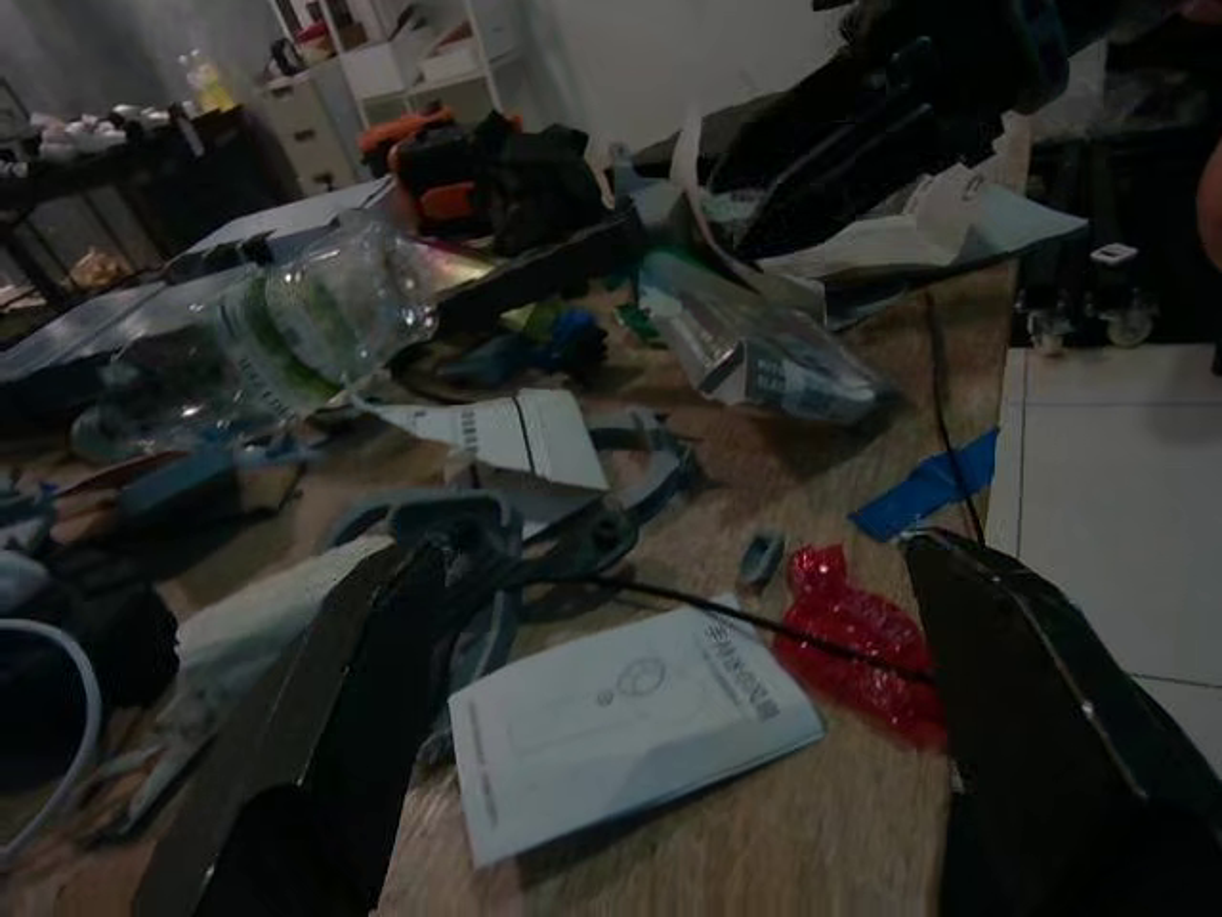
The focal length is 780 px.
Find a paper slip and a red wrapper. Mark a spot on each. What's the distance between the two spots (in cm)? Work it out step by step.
Paper slip: at (629, 721), depth: about 19.7 cm
Red wrapper: at (858, 629), depth: about 20.8 cm
Gap across the image: about 6.5 cm
Depth gap = 20.8 - 19.7 = 1.1 cm
Straight-line distance = sqrt(gap across the image^2 + depth gap^2) = sqrt(6.5^2 + 1.1^2) = 6.6 cm
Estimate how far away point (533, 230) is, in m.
0.47
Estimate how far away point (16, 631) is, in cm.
27.0
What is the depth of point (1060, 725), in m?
0.07
